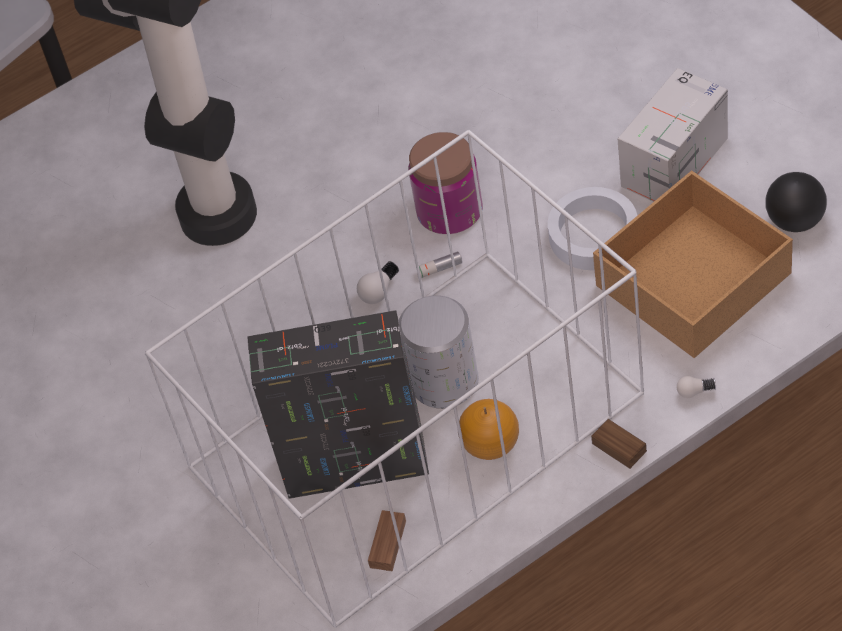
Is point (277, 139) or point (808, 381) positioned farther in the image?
point (808, 381)

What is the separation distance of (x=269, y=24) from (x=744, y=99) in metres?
0.60

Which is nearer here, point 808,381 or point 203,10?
point 203,10

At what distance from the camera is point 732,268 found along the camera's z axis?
233.7 centimetres

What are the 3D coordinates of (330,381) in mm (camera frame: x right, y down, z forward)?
(-88, 64, 2075)

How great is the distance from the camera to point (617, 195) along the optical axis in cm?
239.1

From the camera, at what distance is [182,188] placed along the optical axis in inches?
96.92

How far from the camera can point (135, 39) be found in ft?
12.64

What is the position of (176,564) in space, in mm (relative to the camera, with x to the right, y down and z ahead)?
(-252, 257, 2198)

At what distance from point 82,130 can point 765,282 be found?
33.64 inches

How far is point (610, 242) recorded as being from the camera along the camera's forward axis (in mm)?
2310

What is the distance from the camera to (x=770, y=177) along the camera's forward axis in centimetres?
241.2

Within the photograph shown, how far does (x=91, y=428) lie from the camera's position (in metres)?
2.32

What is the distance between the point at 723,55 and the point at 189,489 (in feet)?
2.72

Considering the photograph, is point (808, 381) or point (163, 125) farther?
point (808, 381)

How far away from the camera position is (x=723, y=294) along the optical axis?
2.32 meters

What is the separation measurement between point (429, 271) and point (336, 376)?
0.34 meters

